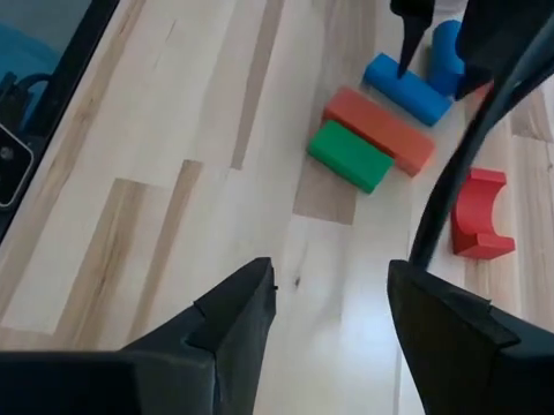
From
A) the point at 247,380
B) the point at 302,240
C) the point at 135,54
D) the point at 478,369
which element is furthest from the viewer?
the point at 135,54

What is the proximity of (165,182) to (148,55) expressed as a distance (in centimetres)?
11.9

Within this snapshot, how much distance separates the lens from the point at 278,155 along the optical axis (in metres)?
0.292

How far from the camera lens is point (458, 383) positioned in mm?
65

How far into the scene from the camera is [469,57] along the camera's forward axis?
0.194m

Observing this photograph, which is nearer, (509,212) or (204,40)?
(509,212)

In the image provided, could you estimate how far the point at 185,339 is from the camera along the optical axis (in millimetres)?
63

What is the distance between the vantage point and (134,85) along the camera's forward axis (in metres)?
0.306

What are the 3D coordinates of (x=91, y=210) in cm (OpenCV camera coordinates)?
(-12.8, 0.2, 26.5)

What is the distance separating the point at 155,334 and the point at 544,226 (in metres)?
0.321

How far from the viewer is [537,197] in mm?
294

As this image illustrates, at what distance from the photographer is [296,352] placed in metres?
0.240

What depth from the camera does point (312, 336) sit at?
24.4 centimetres

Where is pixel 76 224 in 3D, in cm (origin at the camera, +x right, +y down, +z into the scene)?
(-13.6, 1.1, 26.1)

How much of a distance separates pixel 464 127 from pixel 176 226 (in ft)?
0.825

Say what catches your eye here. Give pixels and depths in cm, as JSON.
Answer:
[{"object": "red arch", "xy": [480, 213], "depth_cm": 27.1}]

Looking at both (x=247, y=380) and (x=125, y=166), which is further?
(x=125, y=166)

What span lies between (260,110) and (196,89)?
0.055m
